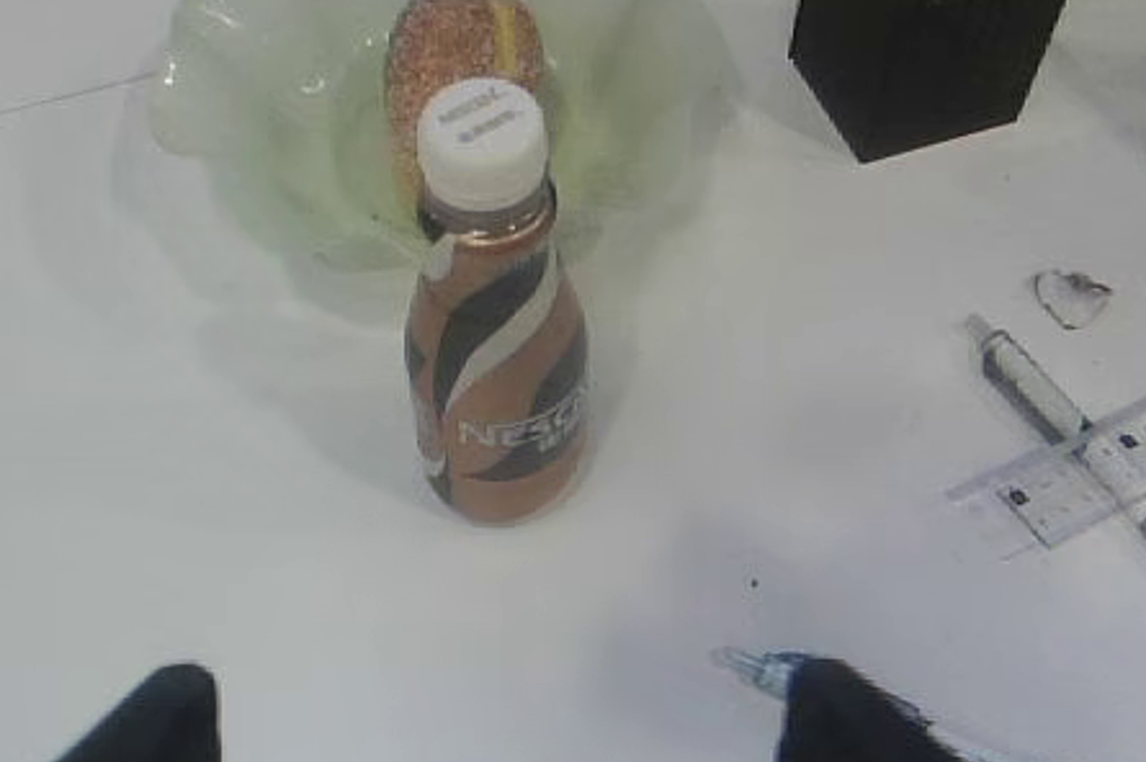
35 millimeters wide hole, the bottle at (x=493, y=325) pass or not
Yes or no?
No
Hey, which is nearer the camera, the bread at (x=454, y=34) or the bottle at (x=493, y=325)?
bottle
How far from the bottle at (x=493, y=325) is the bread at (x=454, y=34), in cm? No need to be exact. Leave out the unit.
17
